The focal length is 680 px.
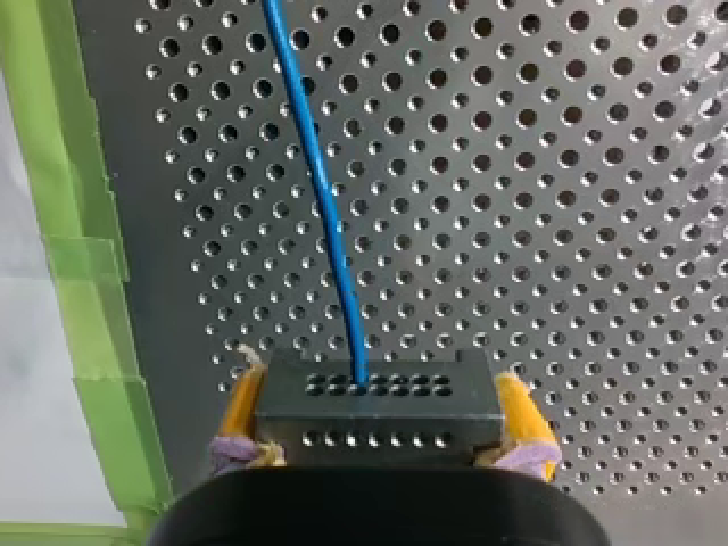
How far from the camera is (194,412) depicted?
41.5 centimetres

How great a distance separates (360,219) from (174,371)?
0.492 feet

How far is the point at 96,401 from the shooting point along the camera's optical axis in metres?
0.418

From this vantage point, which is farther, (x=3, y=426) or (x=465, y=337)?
(x=3, y=426)

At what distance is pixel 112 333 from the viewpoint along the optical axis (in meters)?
0.392

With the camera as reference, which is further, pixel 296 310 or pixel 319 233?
pixel 296 310

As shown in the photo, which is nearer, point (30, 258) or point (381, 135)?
point (381, 135)

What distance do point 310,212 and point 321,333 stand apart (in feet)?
0.236

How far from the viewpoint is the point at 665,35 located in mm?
294

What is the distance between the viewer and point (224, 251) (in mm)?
361

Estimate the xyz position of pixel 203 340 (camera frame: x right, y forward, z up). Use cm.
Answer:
(-9.1, 38.9, -3.8)

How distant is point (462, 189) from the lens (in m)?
0.335

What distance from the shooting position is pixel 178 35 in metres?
0.313

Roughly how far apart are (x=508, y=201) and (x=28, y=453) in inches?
13.62

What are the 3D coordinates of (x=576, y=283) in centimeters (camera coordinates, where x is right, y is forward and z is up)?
(10.9, 35.1, -0.5)

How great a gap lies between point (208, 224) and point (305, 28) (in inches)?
4.35

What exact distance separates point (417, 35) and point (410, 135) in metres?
0.044

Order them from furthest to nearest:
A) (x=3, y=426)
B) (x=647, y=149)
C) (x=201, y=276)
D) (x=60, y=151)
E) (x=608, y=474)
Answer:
(x=3, y=426) > (x=608, y=474) > (x=201, y=276) > (x=60, y=151) > (x=647, y=149)

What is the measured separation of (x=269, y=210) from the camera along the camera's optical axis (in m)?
0.348

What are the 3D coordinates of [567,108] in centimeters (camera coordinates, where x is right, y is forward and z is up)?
(9.2, 31.3, 7.5)

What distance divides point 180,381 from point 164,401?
0.066ft

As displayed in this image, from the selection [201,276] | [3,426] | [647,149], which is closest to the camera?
[647,149]

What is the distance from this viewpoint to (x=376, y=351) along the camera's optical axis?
0.384m
